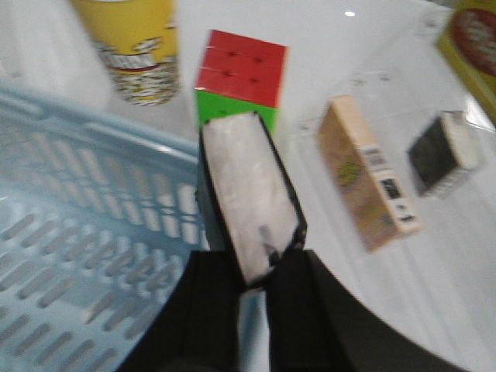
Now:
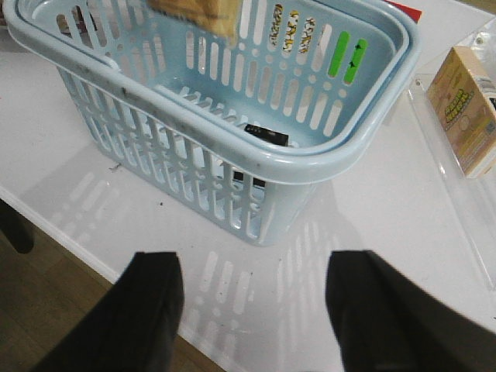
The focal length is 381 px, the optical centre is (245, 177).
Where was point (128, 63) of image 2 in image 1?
out of view
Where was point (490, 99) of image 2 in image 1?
[382, 182]
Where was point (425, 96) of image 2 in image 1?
[314, 142]
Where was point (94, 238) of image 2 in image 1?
out of view
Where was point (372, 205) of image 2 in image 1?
hidden
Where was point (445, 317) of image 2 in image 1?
on the gripper
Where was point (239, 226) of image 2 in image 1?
out of view
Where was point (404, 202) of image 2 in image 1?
hidden
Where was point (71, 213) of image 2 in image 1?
out of view
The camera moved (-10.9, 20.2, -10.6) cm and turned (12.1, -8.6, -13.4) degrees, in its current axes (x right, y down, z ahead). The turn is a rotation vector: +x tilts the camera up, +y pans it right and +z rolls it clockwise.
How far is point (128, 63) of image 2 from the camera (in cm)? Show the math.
Same point in image 1: out of view, so can't triangulate
Estimated depth ≈ 45.1 cm
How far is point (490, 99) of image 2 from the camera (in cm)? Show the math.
Same point in image 1: (382, 182)
Lens distortion: small
With the camera's turn undone = (382, 182) rotated by (-12.1, 8.6, 13.4) degrees = (441, 309)
Shift in y = 309 - 99 = 210 px
Pixels from centre = 309 - 177 = 132 px
Depth = (focal length * move down - pixels from centre * move ahead) / shift = (381 * 20.2 - 132 * (-10.6)) / 210 = (7696.2 - (-1399.2)) / 210 = 9095.4 / 210 = 43.3 cm
